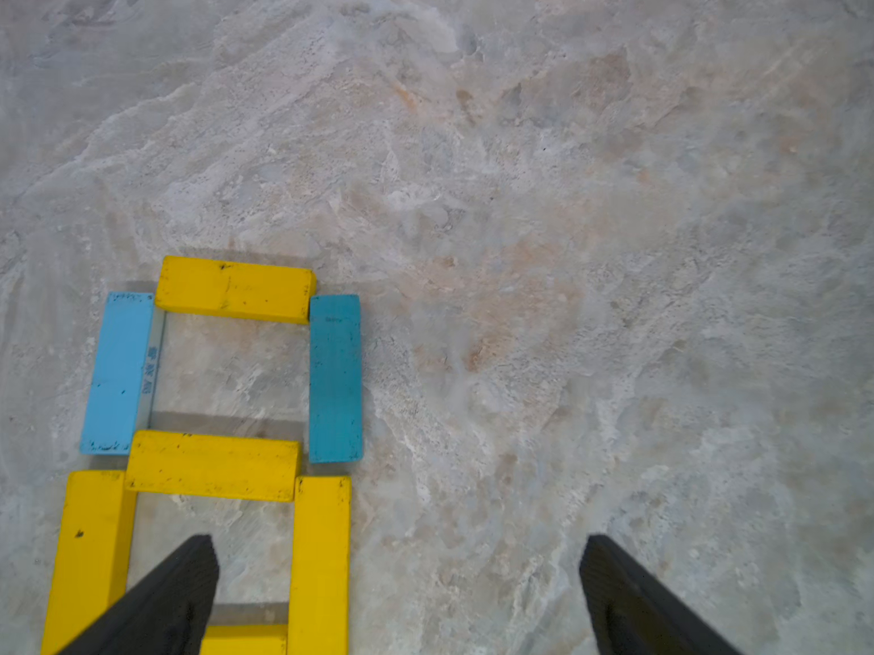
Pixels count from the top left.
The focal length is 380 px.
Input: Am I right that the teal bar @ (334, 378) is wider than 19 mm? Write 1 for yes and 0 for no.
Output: 1
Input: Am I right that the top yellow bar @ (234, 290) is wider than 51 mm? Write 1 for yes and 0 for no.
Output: 0
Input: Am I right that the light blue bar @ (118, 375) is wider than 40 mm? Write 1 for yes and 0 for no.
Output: 0
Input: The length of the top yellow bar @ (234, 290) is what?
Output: 91 mm
